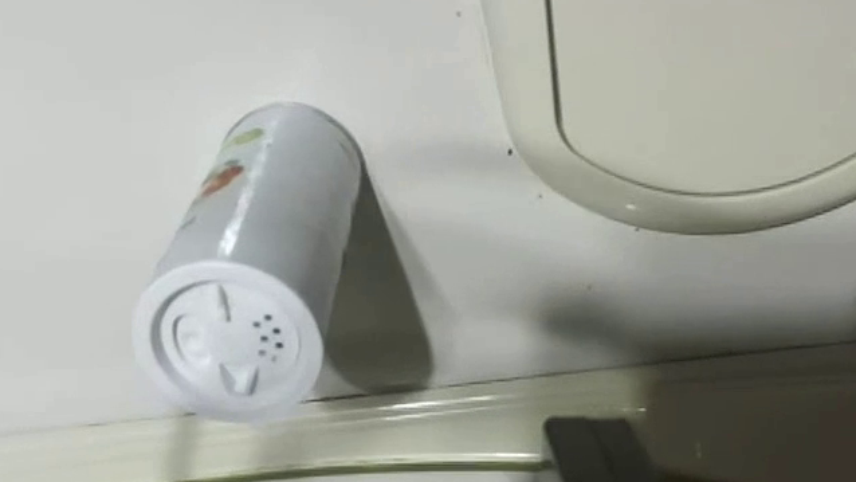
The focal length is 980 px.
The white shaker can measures 3.6 centimetres across.
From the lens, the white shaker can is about 20.5 centimetres away.
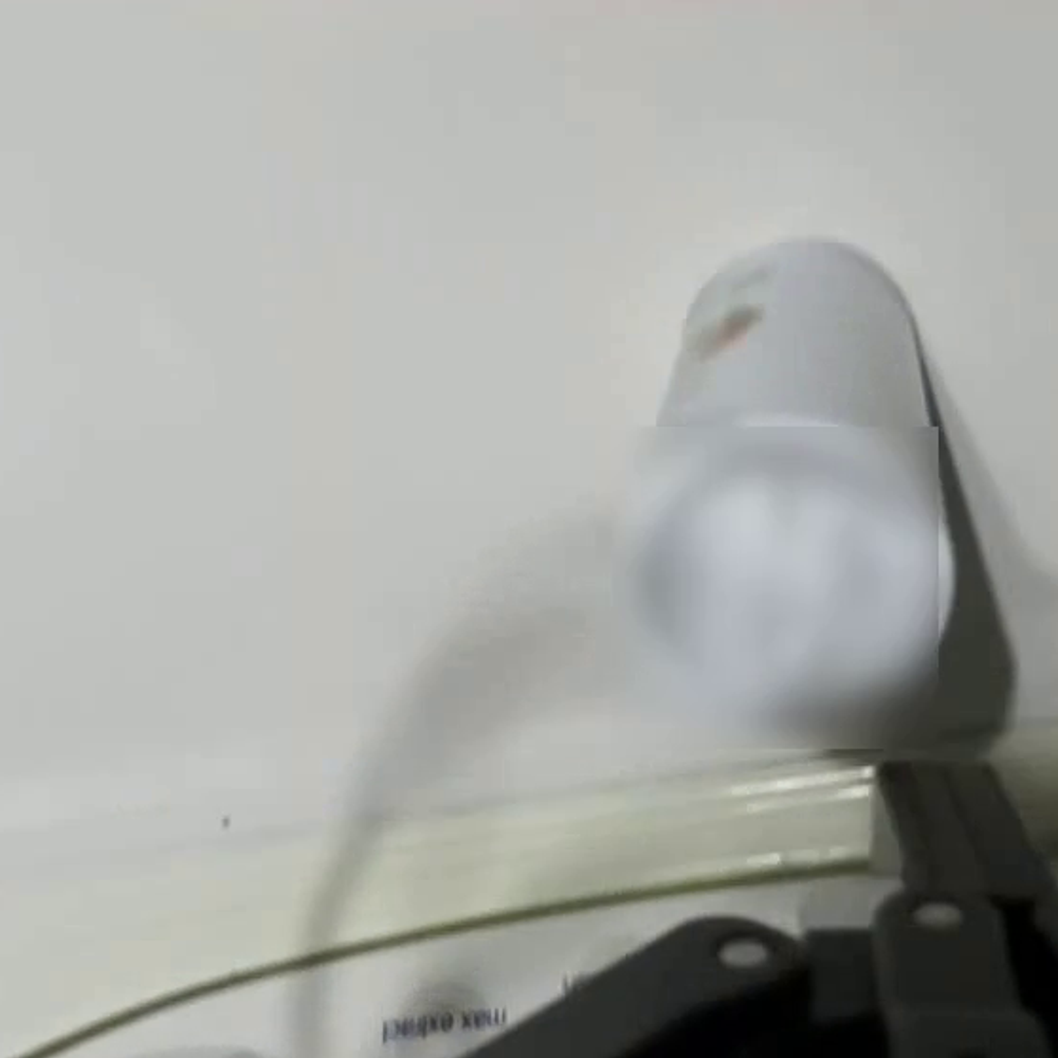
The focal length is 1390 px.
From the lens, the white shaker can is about 16.7 centimetres away.
